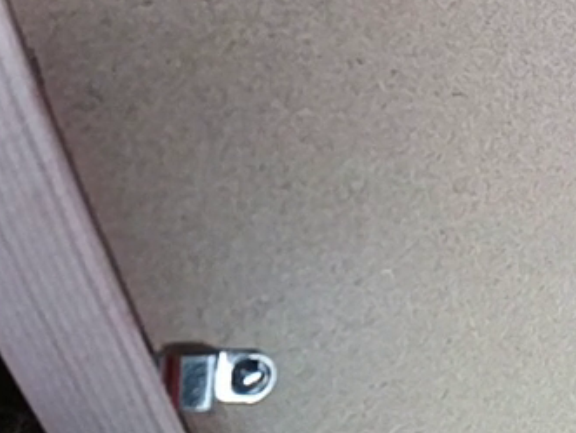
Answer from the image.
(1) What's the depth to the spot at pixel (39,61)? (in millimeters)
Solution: Approx. 66 mm
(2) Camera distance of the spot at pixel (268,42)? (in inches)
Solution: Approx. 3.2 in
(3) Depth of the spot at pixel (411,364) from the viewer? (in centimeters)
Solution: Approx. 10.4 cm
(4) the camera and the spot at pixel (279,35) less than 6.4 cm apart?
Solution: No
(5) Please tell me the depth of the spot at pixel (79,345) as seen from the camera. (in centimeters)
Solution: Approx. 6.8 cm
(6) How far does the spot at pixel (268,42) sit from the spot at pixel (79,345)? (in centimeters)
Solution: Approx. 4.7 cm
